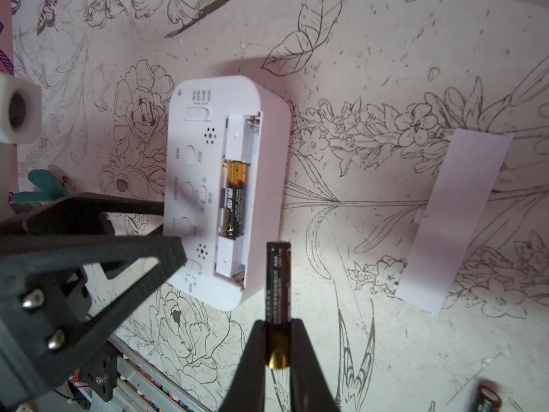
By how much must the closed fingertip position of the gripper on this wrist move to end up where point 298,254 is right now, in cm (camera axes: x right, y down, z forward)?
(1.6, -1.5, 7.7)

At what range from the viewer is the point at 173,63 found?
219 mm

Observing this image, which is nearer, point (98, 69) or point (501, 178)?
point (501, 178)

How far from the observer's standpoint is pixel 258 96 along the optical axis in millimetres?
128

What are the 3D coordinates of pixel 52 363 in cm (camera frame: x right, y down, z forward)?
(-9.7, 6.5, 10.4)

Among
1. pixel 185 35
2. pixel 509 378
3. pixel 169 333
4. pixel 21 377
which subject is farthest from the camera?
pixel 169 333

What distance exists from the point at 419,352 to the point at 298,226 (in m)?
0.10

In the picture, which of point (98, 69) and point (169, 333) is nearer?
point (169, 333)

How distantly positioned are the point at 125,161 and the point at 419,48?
291 mm

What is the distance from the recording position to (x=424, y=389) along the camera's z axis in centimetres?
14.1

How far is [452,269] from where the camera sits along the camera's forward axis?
0.13 meters

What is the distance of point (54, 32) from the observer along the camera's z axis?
0.32 metres

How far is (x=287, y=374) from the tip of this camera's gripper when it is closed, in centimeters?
11.9

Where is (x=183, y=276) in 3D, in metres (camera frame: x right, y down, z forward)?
(-0.065, 0.047, 0.166)

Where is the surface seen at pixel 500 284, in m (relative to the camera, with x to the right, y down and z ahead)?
(0.118, 0.038, 0.120)

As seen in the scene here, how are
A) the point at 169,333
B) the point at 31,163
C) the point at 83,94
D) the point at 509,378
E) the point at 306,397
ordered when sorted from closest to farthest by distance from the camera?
the point at 306,397 < the point at 509,378 < the point at 169,333 < the point at 83,94 < the point at 31,163

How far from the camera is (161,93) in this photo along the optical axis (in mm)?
230

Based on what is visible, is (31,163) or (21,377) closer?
(21,377)

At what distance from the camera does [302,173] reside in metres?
0.17

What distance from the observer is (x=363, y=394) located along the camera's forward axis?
6.26 inches

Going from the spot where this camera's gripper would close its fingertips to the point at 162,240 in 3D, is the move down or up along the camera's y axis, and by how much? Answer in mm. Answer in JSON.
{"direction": "up", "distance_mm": 32}

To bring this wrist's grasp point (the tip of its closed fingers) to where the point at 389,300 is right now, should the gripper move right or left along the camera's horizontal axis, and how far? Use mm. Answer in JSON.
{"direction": "right", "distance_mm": 71}

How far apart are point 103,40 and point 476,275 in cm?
40.3

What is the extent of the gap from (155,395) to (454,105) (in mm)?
379

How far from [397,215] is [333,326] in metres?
0.09

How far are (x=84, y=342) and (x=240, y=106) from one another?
13.5 cm

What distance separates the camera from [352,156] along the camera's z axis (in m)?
0.15
